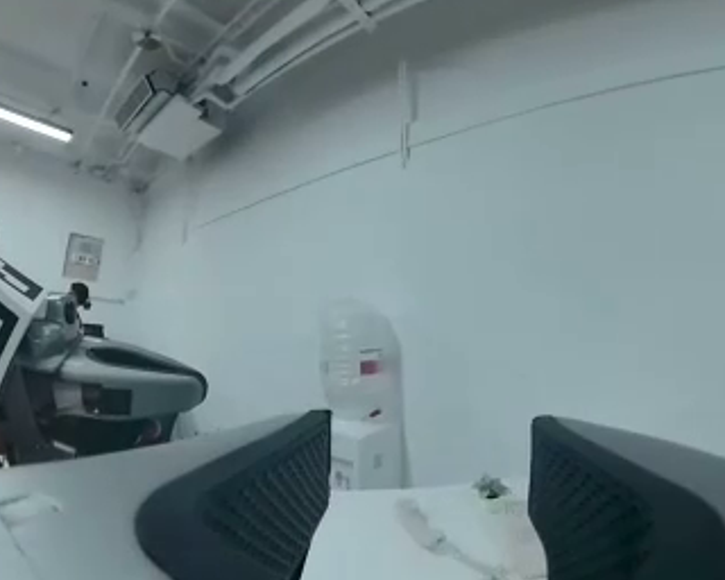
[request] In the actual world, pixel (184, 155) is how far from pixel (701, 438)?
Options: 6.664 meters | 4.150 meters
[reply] 4.150 meters
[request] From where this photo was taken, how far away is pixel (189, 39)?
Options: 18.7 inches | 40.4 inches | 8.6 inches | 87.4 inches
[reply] 87.4 inches
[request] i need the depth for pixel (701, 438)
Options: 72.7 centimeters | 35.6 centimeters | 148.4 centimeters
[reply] 72.7 centimeters
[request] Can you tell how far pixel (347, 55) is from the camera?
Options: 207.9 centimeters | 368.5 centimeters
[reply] 207.9 centimeters
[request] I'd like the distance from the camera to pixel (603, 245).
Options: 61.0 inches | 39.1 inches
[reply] 39.1 inches
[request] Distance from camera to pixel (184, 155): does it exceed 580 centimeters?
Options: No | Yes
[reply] No
